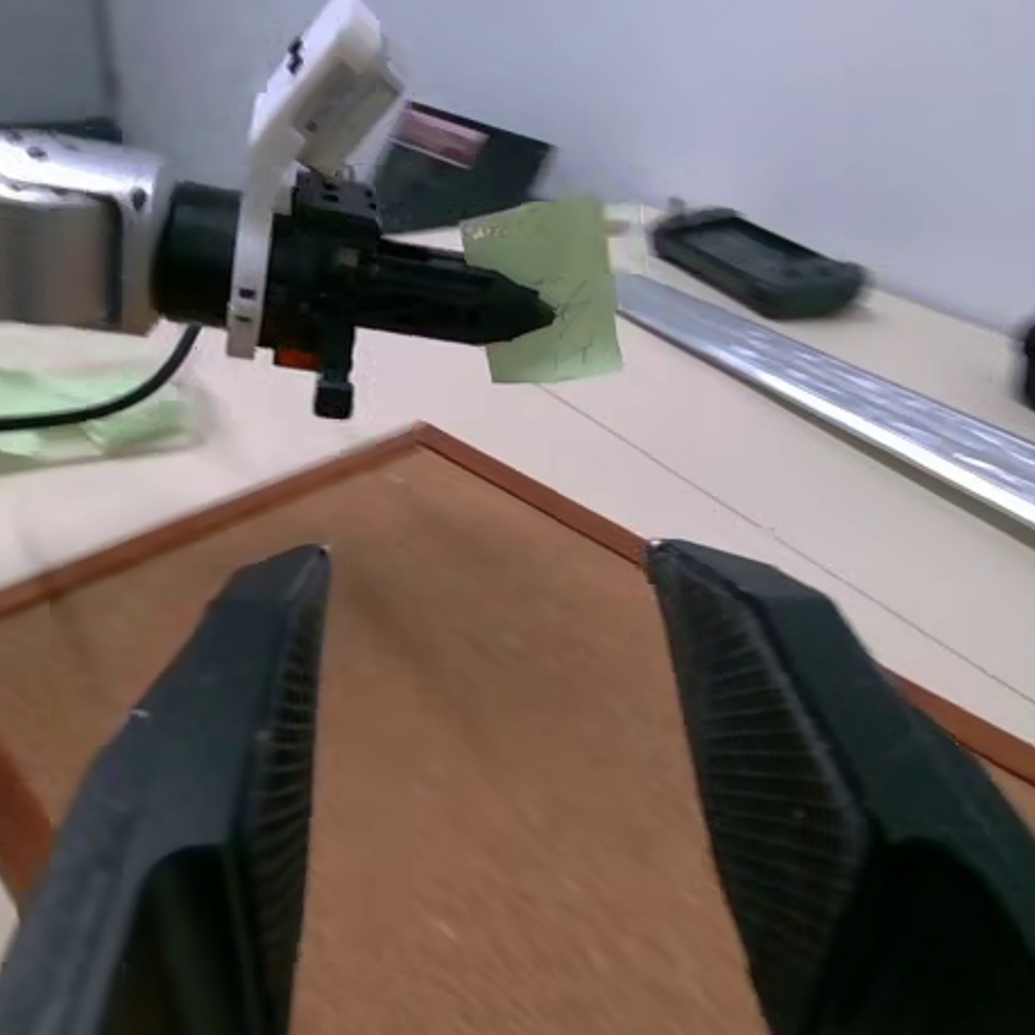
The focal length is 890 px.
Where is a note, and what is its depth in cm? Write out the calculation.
Position in the image: (553, 291)
Edge pixels: (532, 202), (552, 382)
Apparent size = √((552 − 532)² + (382 − 202)²) = 181 px
Physical size ≈ 6.8 cm
Distance from the camera = focal length × physical size ÷ apparent size = 890 × 6.8 ÷ 181 = 33.4 cm
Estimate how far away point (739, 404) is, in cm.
55.9
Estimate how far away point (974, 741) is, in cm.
31.1
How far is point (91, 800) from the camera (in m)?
0.062
